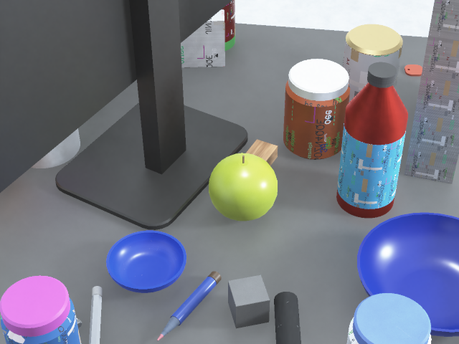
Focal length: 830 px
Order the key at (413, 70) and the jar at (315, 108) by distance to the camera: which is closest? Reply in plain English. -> That would be the jar.
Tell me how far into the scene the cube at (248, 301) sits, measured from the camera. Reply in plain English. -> Close to 83.4 centimetres.
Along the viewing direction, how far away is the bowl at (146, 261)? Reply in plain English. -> Looks like 92.0 centimetres.
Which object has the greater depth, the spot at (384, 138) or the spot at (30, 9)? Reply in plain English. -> The spot at (384, 138), by depth.
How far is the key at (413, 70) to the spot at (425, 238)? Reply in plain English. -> It's about 36.3 centimetres.
